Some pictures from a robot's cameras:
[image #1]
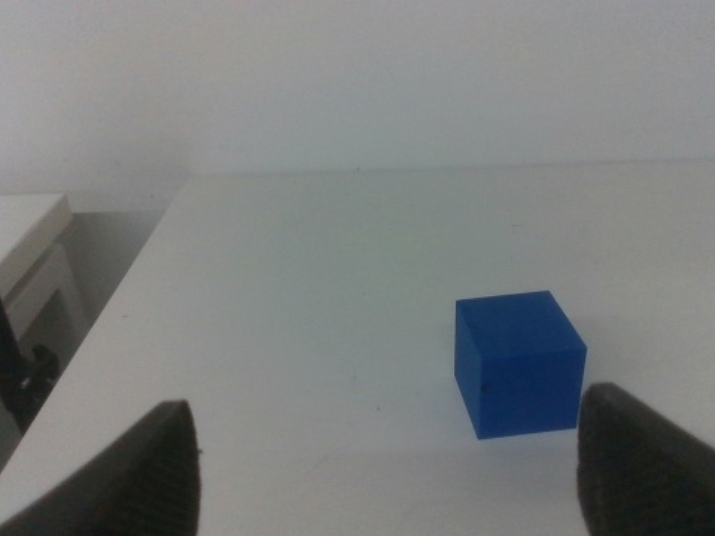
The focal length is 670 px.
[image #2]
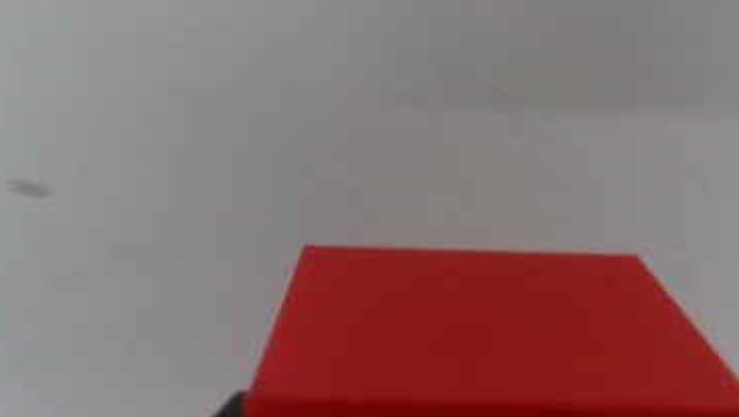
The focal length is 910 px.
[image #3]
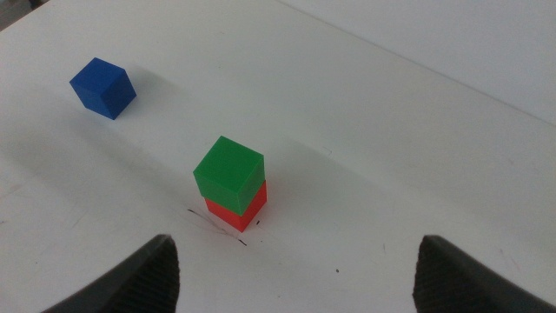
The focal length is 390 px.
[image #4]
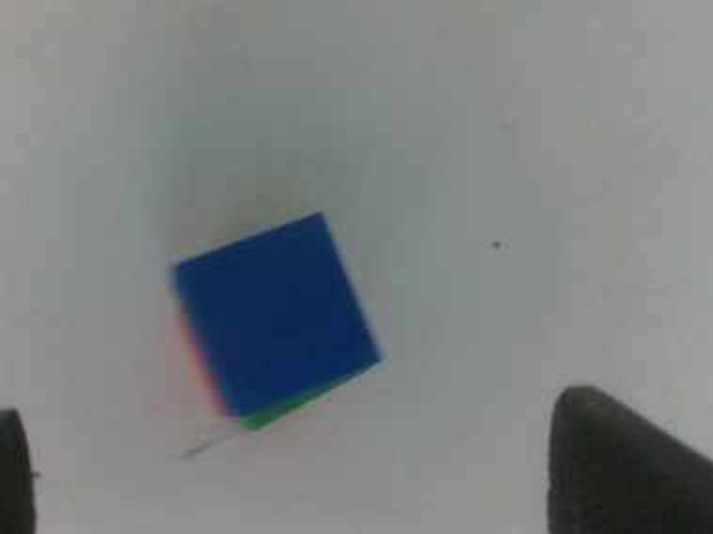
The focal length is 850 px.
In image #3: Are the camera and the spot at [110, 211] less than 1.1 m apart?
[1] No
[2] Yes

2

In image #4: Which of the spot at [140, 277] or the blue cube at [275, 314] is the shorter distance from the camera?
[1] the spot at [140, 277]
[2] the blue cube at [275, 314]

2

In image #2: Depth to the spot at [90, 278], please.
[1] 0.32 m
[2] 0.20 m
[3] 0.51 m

2

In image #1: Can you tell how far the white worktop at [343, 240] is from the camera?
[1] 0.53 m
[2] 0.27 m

1

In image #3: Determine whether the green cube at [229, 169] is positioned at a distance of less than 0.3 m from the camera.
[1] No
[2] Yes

1

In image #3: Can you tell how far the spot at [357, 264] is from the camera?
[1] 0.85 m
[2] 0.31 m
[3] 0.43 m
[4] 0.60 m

3

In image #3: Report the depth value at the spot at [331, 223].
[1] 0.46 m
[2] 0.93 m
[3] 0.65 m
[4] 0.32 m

1

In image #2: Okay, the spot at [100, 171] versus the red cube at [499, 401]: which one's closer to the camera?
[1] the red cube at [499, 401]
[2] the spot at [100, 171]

1

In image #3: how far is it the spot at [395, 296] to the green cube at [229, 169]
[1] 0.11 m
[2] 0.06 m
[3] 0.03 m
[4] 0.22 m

4

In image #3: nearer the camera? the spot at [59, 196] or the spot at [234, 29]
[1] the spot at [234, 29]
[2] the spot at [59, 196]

2

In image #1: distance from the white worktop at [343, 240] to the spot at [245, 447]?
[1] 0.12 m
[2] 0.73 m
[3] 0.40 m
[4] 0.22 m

4

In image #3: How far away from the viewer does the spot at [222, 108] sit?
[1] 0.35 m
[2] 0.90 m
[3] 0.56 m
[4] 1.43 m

3

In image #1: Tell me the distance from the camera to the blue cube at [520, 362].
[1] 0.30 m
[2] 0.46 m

1

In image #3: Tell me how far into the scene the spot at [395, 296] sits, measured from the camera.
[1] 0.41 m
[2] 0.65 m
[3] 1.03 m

1

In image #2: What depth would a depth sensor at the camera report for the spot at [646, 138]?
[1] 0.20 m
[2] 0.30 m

1

